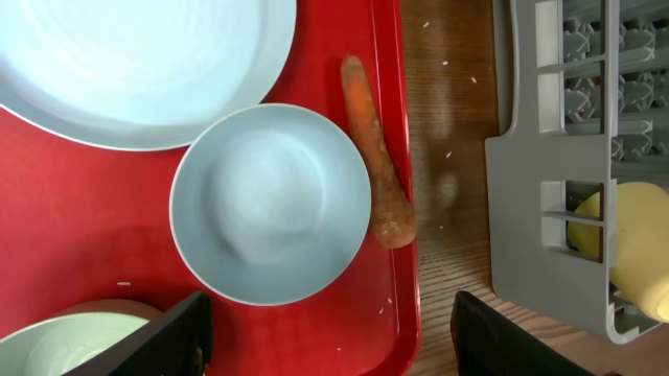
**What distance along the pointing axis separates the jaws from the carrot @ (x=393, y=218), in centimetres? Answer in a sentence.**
The remaining forward travel before the fingers are even with the carrot @ (x=393, y=218) is 13.9 centimetres.

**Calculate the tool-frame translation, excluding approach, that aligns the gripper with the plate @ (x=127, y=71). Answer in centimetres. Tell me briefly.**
Move the gripper 12.3 centimetres left and 4.7 centimetres up.

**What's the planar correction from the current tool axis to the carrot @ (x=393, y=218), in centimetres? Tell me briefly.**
The gripper should go 4.2 centimetres right and 5.4 centimetres down.

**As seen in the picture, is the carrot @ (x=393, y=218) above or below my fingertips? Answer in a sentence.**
The carrot @ (x=393, y=218) appears above the fingertips in the picture.

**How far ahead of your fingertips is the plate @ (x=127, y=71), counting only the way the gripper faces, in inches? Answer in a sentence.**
In the gripper's forward direction, the gap from the tips to the plate @ (x=127, y=71) measures 5.5 inches.

